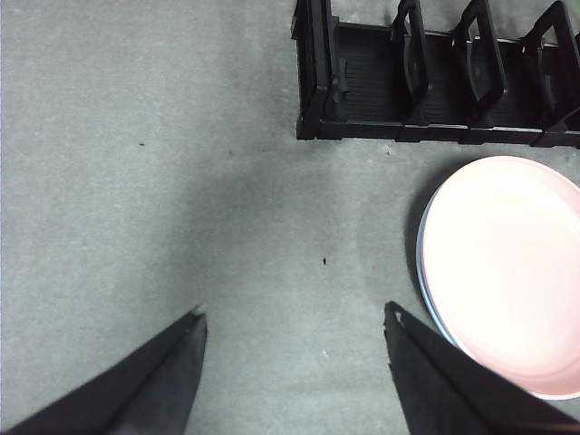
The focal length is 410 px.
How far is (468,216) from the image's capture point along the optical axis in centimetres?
37.5

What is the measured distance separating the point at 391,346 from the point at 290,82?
1.047ft

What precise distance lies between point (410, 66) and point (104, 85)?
0.890ft

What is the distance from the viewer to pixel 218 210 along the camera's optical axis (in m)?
0.338

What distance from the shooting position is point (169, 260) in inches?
12.59

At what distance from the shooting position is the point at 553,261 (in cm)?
37.8

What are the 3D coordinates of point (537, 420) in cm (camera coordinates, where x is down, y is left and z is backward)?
(3.3, -4.0, -6.8)

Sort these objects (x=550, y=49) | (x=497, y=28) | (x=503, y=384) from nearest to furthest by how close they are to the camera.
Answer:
(x=503, y=384) < (x=550, y=49) < (x=497, y=28)

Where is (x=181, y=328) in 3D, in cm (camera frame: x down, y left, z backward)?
(2.8, 2.9, -10.5)

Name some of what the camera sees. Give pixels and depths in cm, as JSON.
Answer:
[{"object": "pink plate", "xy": [507, 273], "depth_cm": 36.7}]

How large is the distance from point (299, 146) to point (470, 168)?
15.4 centimetres

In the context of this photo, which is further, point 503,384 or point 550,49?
point 550,49

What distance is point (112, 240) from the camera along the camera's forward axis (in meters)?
0.317

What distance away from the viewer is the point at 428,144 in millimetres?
394

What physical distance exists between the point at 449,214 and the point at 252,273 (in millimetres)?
182

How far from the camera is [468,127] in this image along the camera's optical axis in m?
0.380

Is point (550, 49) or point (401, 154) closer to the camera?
point (401, 154)

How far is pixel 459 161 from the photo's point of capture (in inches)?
15.56
